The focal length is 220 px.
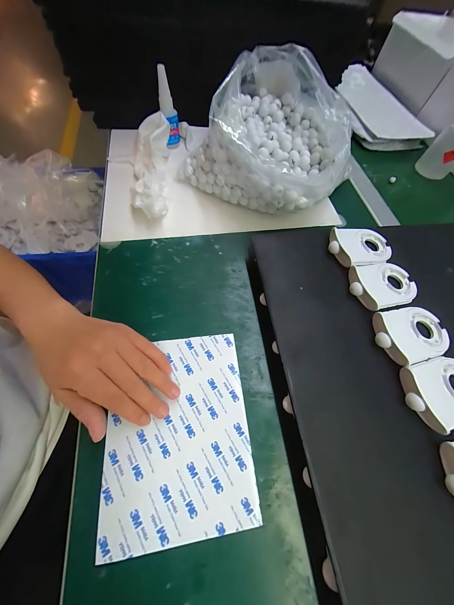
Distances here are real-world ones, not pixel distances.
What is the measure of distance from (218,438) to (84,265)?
26.90 inches

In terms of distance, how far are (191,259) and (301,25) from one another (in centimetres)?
56.4

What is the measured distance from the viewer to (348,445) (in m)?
0.196

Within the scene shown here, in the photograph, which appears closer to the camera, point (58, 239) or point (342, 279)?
point (342, 279)

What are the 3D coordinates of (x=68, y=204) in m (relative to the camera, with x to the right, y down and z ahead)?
(-0.430, -0.266, 0.586)

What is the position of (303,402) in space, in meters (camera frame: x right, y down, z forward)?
(0.074, 0.097, 0.209)

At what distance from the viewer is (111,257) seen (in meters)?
0.296

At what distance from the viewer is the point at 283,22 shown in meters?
0.412

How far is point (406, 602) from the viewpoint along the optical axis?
159mm

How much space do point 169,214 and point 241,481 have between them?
0.390 m

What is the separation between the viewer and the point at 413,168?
0.478 meters

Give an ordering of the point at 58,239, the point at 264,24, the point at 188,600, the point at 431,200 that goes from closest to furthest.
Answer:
the point at 188,600
the point at 264,24
the point at 431,200
the point at 58,239

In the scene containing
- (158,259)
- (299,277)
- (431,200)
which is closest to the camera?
(299,277)

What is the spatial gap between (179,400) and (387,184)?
1.816ft

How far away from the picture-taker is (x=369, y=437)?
200 millimetres

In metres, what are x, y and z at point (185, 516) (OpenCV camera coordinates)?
(-0.036, 0.183, 0.184)

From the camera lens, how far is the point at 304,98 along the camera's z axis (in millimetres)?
350

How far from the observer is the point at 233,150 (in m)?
0.288

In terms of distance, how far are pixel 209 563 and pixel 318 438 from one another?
0.132m

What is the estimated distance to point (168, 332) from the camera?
255 millimetres

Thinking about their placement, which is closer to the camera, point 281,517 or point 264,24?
point 281,517

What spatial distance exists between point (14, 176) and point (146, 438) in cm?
83.7

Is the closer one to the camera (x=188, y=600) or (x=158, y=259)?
(x=188, y=600)
